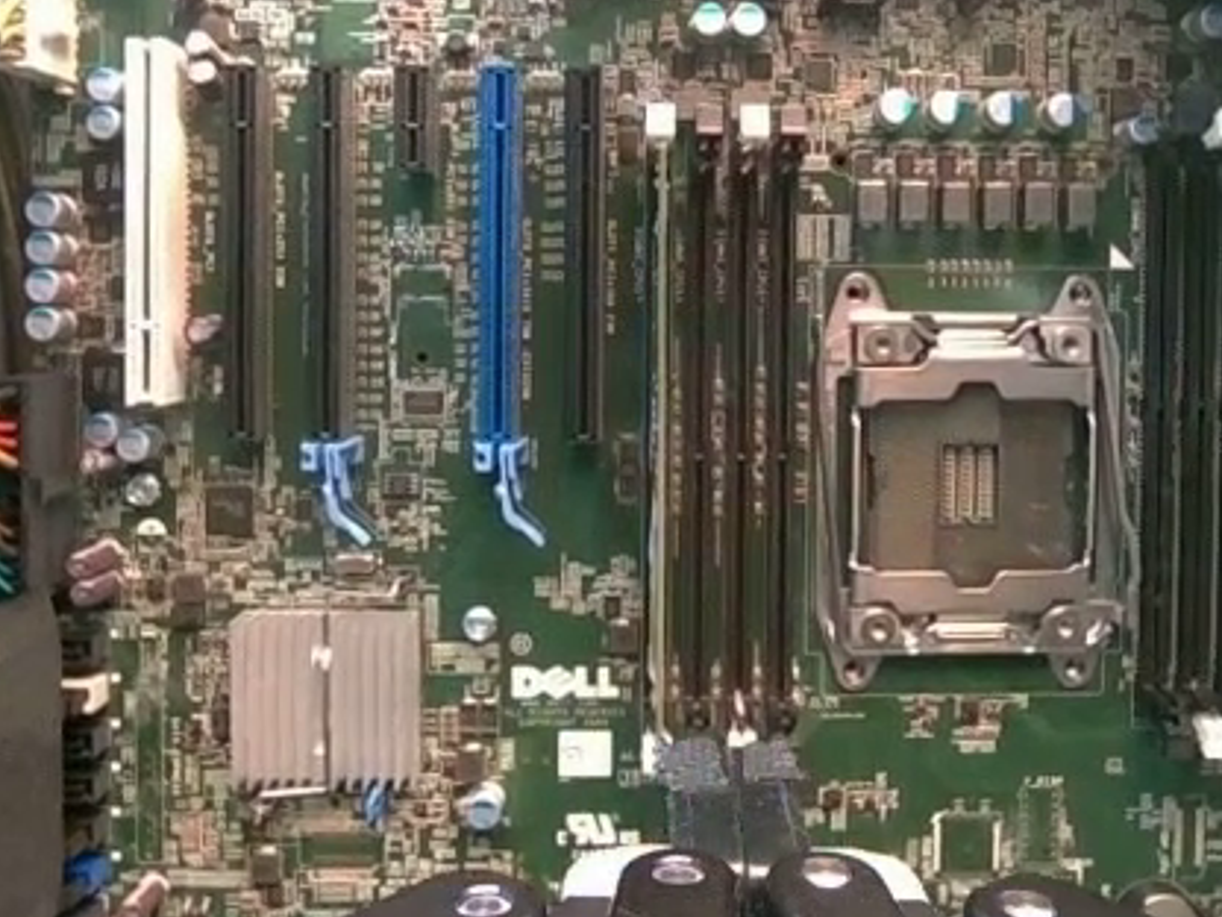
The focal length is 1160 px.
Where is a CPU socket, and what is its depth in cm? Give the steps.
Pixel: (973, 492)
Edge pixels: (973, 313), (973, 653)
Size in pixels = 653 - 313 = 340 px
Physical size ≈ 8.4 cm
Distance = focal length · physical size / size in pixels = 1160 · 8.4 / 340 = 28.7 cm
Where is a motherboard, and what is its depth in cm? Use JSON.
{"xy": [647, 327], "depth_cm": 28.6}
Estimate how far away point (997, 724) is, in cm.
29.1
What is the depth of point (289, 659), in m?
0.275
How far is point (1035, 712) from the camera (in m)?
0.291
